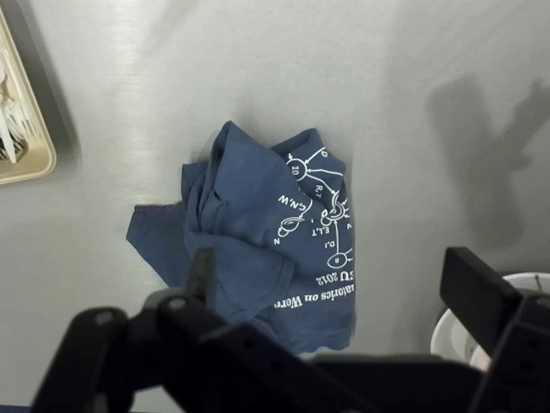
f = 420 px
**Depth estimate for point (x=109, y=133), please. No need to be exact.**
Maybe 51 centimetres.

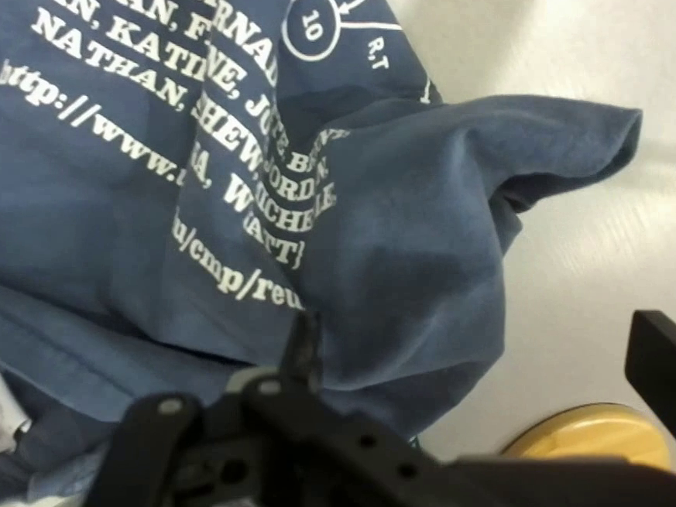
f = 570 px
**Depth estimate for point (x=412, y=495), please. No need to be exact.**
Maybe 8 centimetres.

